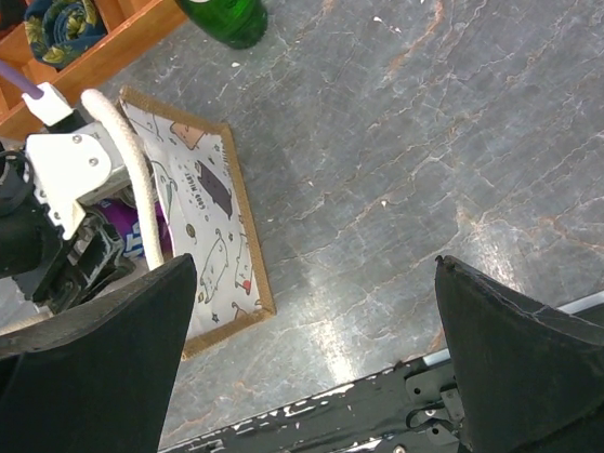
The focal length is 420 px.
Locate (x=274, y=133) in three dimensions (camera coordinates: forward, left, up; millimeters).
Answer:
(456, 29, 100)

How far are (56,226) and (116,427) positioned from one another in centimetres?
24.9

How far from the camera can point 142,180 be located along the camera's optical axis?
0.24m

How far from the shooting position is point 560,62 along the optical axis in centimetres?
36.6

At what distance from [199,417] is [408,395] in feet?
0.80

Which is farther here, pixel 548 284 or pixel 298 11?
pixel 298 11

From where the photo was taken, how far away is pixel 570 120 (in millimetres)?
363

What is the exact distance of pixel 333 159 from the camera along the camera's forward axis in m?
0.43

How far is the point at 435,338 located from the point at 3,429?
1.275 feet

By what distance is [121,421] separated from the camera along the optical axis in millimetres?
96

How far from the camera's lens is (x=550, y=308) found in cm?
9.5

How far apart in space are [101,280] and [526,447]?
0.33 m

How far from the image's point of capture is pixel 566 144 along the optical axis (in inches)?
14.35

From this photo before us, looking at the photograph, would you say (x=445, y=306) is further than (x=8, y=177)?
No

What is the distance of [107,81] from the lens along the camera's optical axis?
52.7cm

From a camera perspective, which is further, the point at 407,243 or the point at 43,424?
the point at 407,243

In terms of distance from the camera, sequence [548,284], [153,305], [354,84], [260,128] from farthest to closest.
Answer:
[260,128]
[354,84]
[548,284]
[153,305]

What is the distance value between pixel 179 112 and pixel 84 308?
1.045 feet

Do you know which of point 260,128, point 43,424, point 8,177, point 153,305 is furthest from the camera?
point 260,128

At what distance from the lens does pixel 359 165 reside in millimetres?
426

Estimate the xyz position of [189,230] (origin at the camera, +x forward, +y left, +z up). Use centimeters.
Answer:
(35.3, 9.2, -0.4)

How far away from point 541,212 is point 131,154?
1.115ft

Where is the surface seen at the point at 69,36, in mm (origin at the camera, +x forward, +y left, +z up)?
(501, 272, 223)
